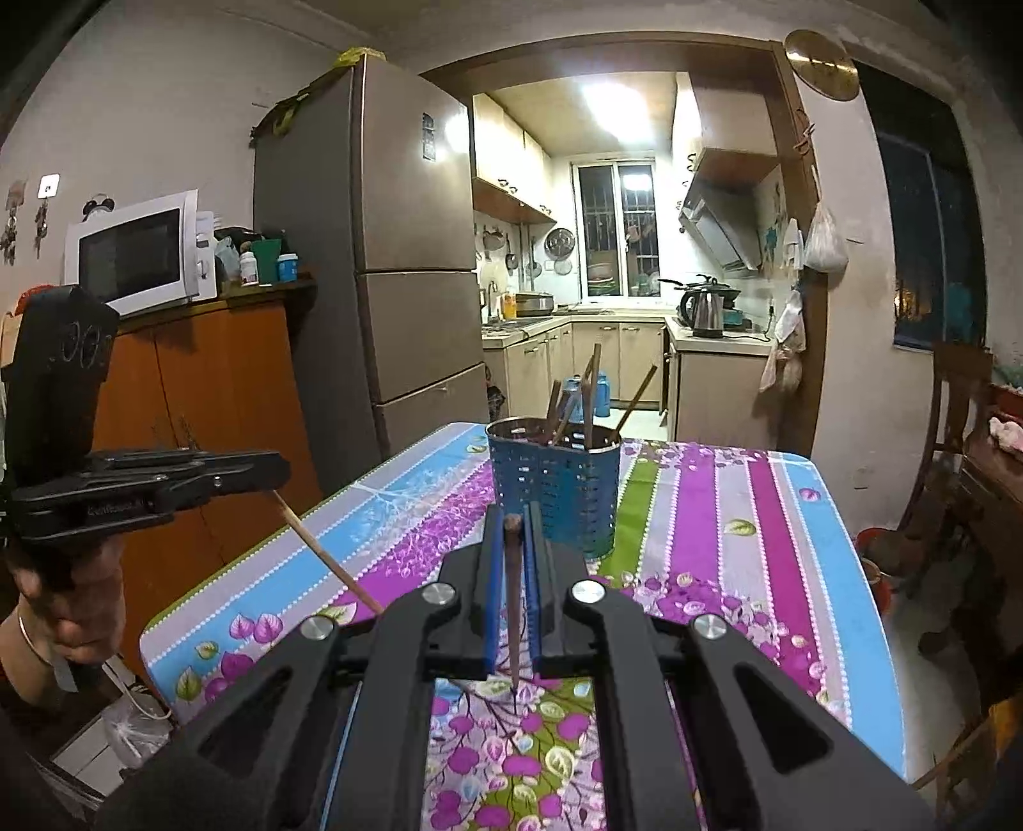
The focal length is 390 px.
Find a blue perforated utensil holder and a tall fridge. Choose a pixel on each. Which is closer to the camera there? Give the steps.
Blue perforated utensil holder: at (573, 483), depth ≈ 39.6 cm
Tall fridge: at (367, 186), depth ≈ 83.4 cm
Comparison: 39.6 < 83.4
Closer: blue perforated utensil holder
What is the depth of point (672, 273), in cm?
317.0
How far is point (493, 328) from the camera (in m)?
2.283
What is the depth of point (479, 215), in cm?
263.9
